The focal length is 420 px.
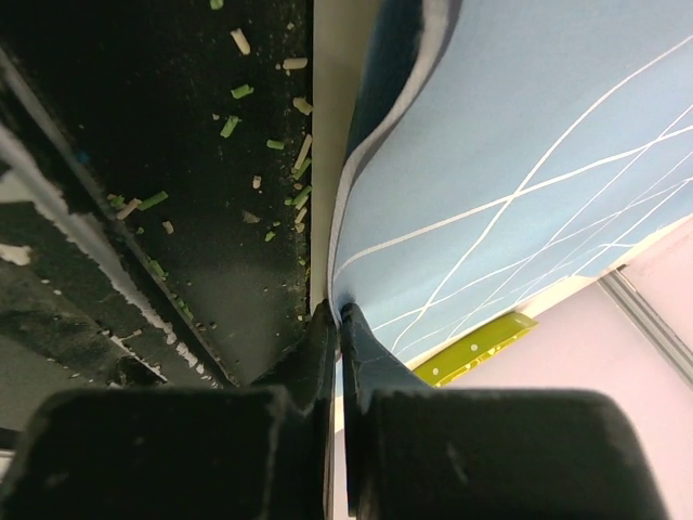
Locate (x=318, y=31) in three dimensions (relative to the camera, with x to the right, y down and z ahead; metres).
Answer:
(-0.005, -0.039, 0.072)

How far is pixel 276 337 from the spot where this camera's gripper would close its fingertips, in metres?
0.051

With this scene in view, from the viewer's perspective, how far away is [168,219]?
0.091m

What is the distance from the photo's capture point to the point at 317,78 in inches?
3.16

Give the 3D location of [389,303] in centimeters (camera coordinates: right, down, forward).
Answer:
(1.8, 1.8, 18.2)

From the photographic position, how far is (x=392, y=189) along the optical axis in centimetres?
10.9

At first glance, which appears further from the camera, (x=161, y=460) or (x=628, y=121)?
(x=628, y=121)

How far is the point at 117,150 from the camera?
0.231 feet

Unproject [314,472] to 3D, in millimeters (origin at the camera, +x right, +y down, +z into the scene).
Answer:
(-4, 29, 58)

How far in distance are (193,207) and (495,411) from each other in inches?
3.05

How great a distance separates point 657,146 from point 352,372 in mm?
182

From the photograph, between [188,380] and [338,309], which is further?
[338,309]

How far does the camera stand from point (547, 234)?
22.1 cm

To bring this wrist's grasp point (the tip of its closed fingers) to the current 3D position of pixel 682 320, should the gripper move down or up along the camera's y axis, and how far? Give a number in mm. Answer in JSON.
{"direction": "down", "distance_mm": 93}

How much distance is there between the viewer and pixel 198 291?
0.401 ft

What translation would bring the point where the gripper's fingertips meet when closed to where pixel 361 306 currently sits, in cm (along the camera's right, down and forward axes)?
(0.7, 0.0, 1.4)

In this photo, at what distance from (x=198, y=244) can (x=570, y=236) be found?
0.757ft

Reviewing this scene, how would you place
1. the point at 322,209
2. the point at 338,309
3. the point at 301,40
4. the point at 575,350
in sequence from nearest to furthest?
the point at 301,40
the point at 322,209
the point at 338,309
the point at 575,350

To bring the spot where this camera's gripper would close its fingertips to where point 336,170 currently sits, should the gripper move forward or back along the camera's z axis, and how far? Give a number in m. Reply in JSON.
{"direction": "back", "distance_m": 0.042}

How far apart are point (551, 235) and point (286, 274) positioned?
160 mm

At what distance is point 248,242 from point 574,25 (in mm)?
91

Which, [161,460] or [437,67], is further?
[437,67]

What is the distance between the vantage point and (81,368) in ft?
0.284

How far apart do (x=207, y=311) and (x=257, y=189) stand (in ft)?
0.182

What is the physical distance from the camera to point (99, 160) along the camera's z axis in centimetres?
7.0

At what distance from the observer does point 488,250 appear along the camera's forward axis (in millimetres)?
192

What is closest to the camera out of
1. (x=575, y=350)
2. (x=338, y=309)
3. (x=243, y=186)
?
(x=243, y=186)
